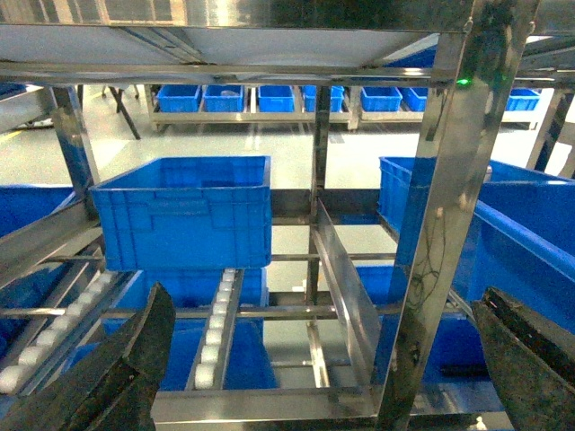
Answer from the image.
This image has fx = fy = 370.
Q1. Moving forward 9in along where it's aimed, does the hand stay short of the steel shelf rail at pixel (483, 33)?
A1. No

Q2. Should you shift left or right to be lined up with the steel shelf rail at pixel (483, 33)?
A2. Right

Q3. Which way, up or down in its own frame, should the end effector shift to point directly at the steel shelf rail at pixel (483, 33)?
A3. Up

